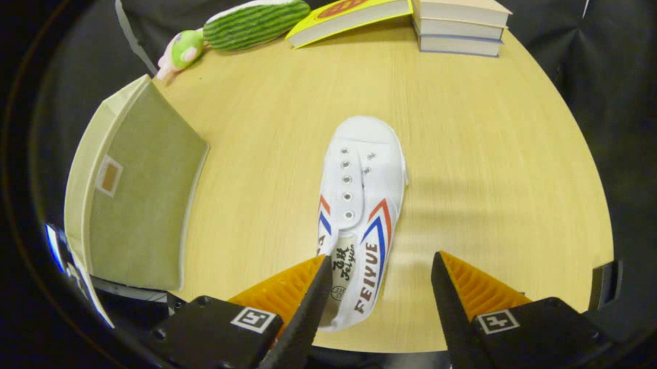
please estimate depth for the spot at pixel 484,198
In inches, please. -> 8.5
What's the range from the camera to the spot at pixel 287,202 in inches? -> 10.6
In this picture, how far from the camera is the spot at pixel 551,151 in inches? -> 8.3
